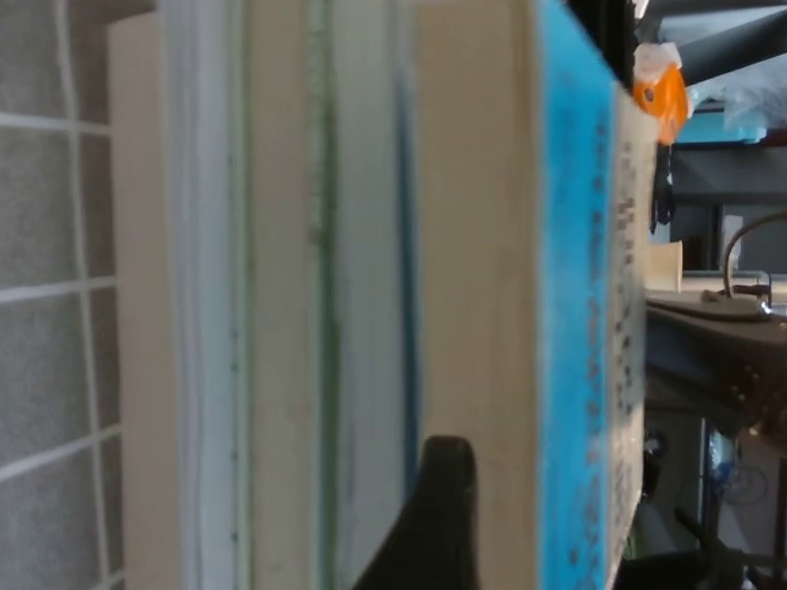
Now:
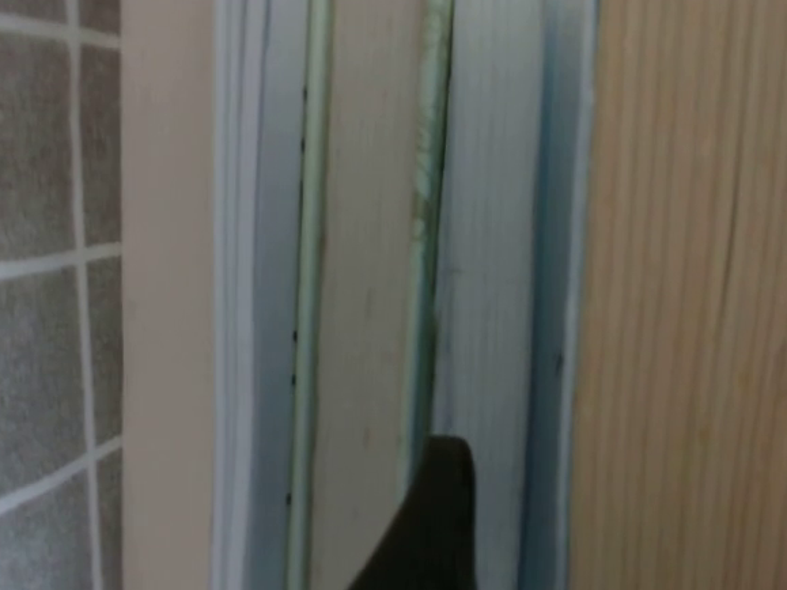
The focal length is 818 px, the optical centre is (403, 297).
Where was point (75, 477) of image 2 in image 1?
[82, 451]
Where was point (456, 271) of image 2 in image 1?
[347, 279]
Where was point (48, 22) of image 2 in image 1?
[54, 119]
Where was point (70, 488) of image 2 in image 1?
[77, 459]
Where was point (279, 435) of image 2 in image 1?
[223, 406]
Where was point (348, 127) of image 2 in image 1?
[265, 179]
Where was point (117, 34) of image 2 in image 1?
[107, 124]
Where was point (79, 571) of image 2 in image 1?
[87, 524]
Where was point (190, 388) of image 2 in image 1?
[168, 382]
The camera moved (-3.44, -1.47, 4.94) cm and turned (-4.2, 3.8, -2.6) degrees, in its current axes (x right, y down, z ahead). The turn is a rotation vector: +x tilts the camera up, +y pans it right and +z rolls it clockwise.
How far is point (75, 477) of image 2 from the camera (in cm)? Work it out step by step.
Match in image 1: (82, 451)
Lens distortion: small
With the camera's turn undone = (82, 451) rotated by (4.2, -3.8, 2.6) degrees = (16, 377)
Parallax in y = 377 - 477 = -100 px
Pixels from centre = 377 - 297 = 80 px
Depth = (focal length · move down - pixels from centre · move ahead) / parallax = (818 · (-1.47) - 80 · 4.94) / (-100) = (-1202.46 - 395.2) / (-100) = -1597.66 / (-100) = 16.0 cm
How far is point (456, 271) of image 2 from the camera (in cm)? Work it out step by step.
Match in image 1: (347, 279)
Lens distortion: small
With the camera's turn undone = (347, 279) rotated by (4.2, -3.8, 2.6) degrees = (294, 215)
Parallax in x = 294 - 456 = -162 px
Pixels from centre = 294 - 403 = -109 px
Depth = (focal length · move right - pixels from centre · move ahead) / parallax = (818 · (-3.44) - (-109) · 4.94) / (-162) = (-2813.92 - (-538.46)) / (-162) = -2275.46 / (-162) = 14.0 cm
